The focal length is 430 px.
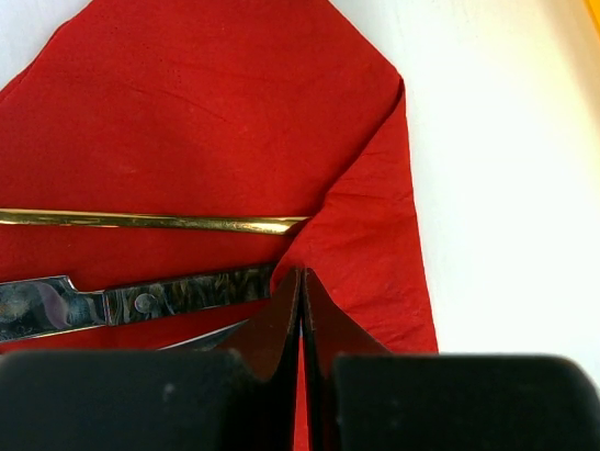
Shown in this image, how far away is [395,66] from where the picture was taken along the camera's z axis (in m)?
0.177

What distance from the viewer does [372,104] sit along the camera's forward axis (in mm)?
171

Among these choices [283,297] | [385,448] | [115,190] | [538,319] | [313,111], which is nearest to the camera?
[385,448]

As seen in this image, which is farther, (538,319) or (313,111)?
(538,319)

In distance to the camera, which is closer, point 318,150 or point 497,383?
point 497,383

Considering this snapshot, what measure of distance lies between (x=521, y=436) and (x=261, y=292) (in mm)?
123

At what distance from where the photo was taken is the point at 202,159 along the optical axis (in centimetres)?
14.8

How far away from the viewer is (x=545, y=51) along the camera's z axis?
20.8cm

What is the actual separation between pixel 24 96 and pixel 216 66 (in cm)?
5.9

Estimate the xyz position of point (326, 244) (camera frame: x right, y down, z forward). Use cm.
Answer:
(1.0, 0.7, 16.1)

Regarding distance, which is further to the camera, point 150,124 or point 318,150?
point 318,150

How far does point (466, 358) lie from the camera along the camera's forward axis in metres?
0.034

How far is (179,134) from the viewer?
14.5 centimetres

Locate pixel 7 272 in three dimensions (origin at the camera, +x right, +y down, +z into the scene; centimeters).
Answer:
(-8.6, 1.4, 12.7)

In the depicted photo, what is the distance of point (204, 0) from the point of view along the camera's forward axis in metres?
0.147

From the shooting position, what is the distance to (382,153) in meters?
0.172

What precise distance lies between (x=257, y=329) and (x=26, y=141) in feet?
0.307

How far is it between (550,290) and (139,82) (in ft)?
0.680

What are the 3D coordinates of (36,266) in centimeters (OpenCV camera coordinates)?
(-7.9, 1.2, 13.0)

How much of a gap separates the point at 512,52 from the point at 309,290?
158 millimetres

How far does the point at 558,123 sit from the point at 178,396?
236mm

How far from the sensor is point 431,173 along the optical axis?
0.185 m

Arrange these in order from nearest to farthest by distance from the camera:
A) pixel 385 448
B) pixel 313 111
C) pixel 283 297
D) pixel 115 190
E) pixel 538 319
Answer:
pixel 385 448, pixel 283 297, pixel 115 190, pixel 313 111, pixel 538 319
